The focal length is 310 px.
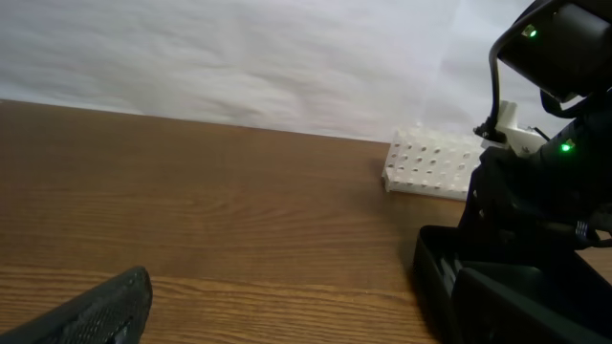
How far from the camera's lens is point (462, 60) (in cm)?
56.9

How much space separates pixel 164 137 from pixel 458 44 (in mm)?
549

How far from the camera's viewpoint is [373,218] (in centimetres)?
42.1

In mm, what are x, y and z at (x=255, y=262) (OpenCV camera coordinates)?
(-47, 94, 327)

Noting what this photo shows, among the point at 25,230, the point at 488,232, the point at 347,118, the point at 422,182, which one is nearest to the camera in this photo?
the point at 488,232

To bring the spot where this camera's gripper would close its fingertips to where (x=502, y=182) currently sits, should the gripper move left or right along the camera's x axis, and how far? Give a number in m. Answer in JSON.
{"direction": "right", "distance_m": 0.163}

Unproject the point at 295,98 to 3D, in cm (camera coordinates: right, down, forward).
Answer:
(-0.9, -14.4, 60.1)

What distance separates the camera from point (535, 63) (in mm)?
217

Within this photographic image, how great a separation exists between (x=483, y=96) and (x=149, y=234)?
628 millimetres

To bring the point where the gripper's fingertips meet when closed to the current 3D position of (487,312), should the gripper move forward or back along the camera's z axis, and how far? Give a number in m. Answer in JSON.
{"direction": "back", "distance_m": 0.018}

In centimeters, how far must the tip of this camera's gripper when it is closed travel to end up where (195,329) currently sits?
20.5

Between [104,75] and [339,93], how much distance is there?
444mm

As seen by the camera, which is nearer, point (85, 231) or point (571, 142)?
point (571, 142)

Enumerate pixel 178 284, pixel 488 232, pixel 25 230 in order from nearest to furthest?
pixel 488 232
pixel 178 284
pixel 25 230

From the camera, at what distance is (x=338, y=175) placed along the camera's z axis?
1.663ft

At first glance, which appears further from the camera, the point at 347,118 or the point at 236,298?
the point at 347,118

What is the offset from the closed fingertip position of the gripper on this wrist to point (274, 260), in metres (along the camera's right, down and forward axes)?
(-0.028, 0.058, 0.236)

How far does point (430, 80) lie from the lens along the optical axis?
587 mm

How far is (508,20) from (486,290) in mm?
628

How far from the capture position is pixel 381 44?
0.552m

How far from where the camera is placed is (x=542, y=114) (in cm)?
62.5

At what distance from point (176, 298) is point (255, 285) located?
73 mm

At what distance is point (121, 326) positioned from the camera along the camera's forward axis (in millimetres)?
85

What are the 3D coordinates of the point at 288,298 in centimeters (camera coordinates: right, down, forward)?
(-1.2, 12.0, 29.4)

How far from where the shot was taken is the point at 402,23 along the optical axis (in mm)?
535

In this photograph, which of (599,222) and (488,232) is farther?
(488,232)

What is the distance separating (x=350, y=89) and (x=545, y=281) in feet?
1.370
